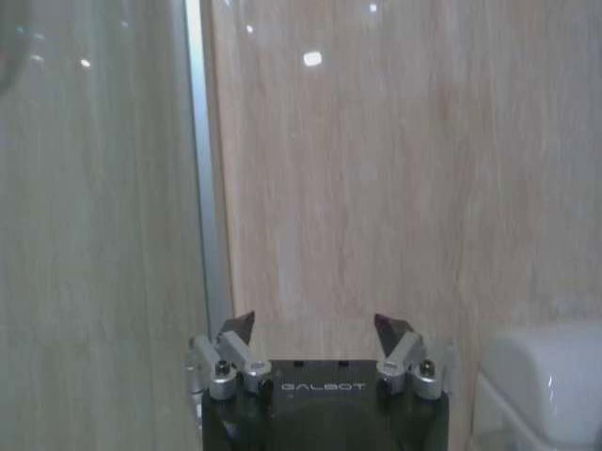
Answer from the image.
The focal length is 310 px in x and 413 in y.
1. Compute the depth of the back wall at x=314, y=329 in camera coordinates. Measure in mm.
~492 mm
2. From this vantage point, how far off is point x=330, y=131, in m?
~0.495 m
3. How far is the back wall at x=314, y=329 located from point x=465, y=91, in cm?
~37.8 cm
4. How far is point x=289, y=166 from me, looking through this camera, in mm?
~498 mm
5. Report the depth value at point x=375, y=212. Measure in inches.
~19.3 in
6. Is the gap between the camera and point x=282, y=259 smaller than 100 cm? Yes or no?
Yes
